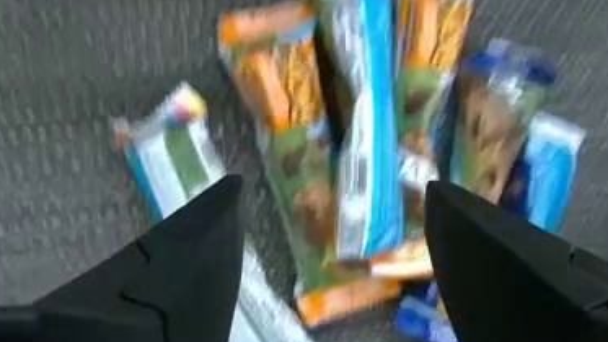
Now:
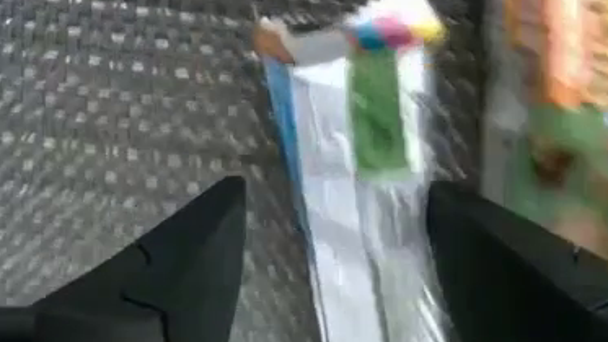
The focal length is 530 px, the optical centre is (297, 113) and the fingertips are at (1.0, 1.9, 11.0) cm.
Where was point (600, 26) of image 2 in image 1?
[287, 87]
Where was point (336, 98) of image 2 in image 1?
[166, 157]
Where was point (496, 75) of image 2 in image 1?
[255, 121]
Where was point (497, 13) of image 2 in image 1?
[240, 91]
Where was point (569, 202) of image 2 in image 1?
[301, 182]
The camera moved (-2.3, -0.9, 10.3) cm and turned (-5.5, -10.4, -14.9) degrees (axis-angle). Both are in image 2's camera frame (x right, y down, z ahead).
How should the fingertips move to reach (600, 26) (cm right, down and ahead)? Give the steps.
Match in image 1: (287, 87)
Lens distortion: small
Without the rotation = (287, 87) rotated by (5.5, 10.4, 14.9) degrees = (397, 46)
Disparity in x = 397 - 600 = -203 px
Pixels from centre = 397 - 297 = 100 px
Depth = (focal length * move right - pixels from centre * move ahead) / disparity = (530 * (-2.3) - 100 * 10.3) / (-203) = (-1219 - 1030) / (-203) = -2249 / (-203) = 11.1 cm
Right of the camera = (x - centre x) * depth / focal length = (600 - 297) * 11.1 / 530 = 6.3 cm
Down from the camera = (y - centre y) * depth / focal length = (26 - 113) * 11.1 / 530 = -1.8 cm
Offset = (right, down, depth) - fingertips = (6.3, -1.8, 11.1) - (1.0, 1.9, 11.0) = (5.3, -3.7, 0.1) cm
Between the fingers? no
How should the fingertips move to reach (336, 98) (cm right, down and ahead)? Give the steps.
Match in image 1: (166, 157)
Lens distortion: small
Without the rotation = (166, 157) rotated by (5.5, 10.4, 14.9) degrees = (264, 84)
Disparity in x = 264 - 336 = -72 px
Pixels from centre = 264 - 297 = -33 px
Depth = (focal length * move right - pixels from centre * move ahead) / disparity = (530 * (-2.3) - (-33) * 10.3) / (-72) = (-1219 - (-339.9)) / (-72) = -879.1 / (-72) = 12.2 cm
Right of the camera = (x - centre x) * depth / focal length = (336 - 297) * 12.2 / 530 = 0.9 cm
Down from the camera = (y - centre y) * depth / focal length = (98 - 113) * 12.2 / 530 = -0.3 cm
Offset = (right, down, depth) - fingertips = (0.9, -0.3, 12.2) - (1.0, 1.9, 11.0) = (-0.1, -2.2, 1.2) cm
Between the fingers? no
